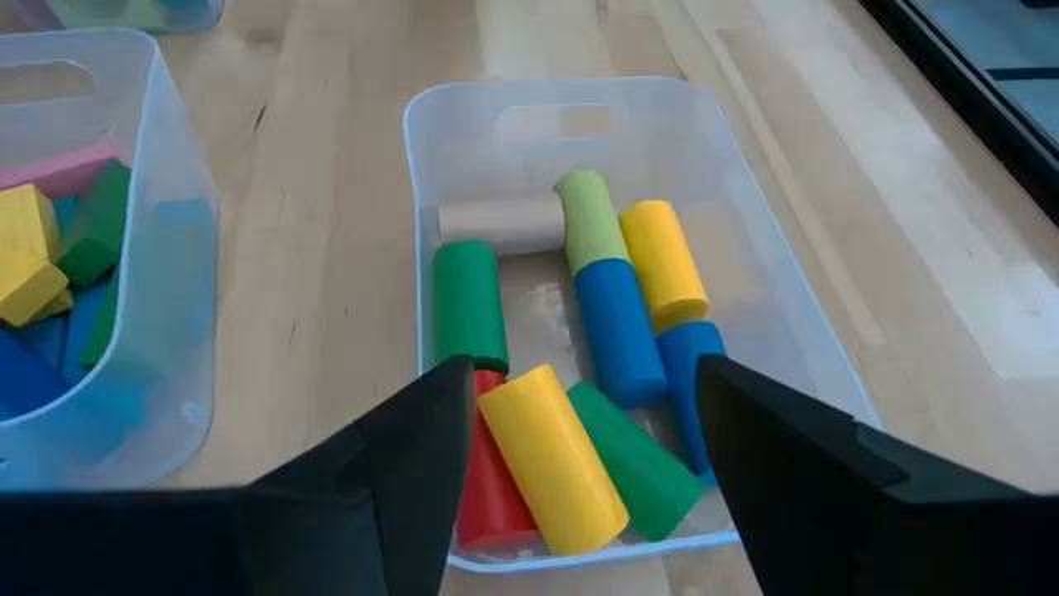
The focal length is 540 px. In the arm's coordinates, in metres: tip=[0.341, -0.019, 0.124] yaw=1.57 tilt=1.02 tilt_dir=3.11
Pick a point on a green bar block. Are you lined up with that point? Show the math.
Green bar block: pixel (469, 308)
Where the gripper would land if lowered vertically: (551, 518)
Error right in the picture ≈ -0.033 m
Error up in the picture ≈ 0.086 m
Picture right, in the arm's axes = (cos(yaw), sin(yaw)) = (cos(1.57), sin(1.57)) = (0.001, 1.000)
Picture up, in the arm's axes = (-sin(yaw), cos(yaw)) = (-1.000, 0.001)
Move = error right × picture right + error up × picture up = -0.033 × (0.001, 1.000) + 0.086 × (-1.000, 0.001) = (-0.086, -0.033) m
New position = tip + move = (0.341, -0.019) + (-0.086, -0.033) = (0.255, -0.052) m
Distance to move = √((-0.086)² + (-0.033)²) = 0.092 m
Lined up (within 0.02 m)? 0.092 ≥ 0.02, so no
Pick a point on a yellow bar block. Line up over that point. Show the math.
Yellow bar block: pixel (550, 454)
Where the gripper would land if lowered vertically: (551, 518)
Error right in the picture ≈ -0.001 m
Error up in the picture ≈ 0.017 m
Picture right, in the arm's axes = (cos(yaw), sin(yaw)) = (cos(1.57), sin(1.57)) = (0.001, 1.000)
Picture up, in the arm's axes = (-sin(yaw), cos(yaw)) = (-1.000, 0.001)
Move = error right × picture right + error up × picture up = -0.001 × (0.001, 1.000) + 0.017 × (-1.000, 0.001) = (-0.017, -0.001) m
New position = tip + move = (0.341, -0.019) + (-0.017, -0.001) = (0.324, -0.020) m
Distance to move = √((-0.017)² + (-0.001)²) = 0.017 m
Lined up already (within 0.02 m)? 0.017 < 0.02, so yes
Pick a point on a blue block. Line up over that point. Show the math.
Blue block: pixel (626, 361)
Where the gripper would land if lowered vertically: (551, 518)
Error right in the picture ≈ 0.033 m
Error up in the picture ≈ 0.065 m
Picture right, in the arm's axes = (cos(yaw), sin(yaw)) = (cos(1.57), sin(1.57)) = (0.001, 1.000)
Picture up, in the arm's axes = (-sin(yaw), cos(yaw)) = (-1.000, 0.001)
Move = error right × picture right + error up × picture up = 0.033 × (0.001, 1.000) + 0.065 × (-1.000, 0.001) = (-0.065, 0.033) m
New position = tip + move = (0.341, -0.019) + (-0.065, 0.033) = (0.276, 0.014) m
Distance to move = √((-0.065)² + 0.033²) = 0.073 m
Lined up already (within 0.02 m)? 0.073 ≥ 0.02, so no
